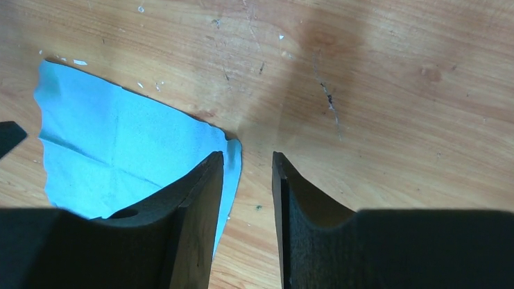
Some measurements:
lateral move to align with the light-blue cloth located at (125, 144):
0.077 m to the left
fingers to the light-blue cloth forward along the gripper's axis:
0.027 m
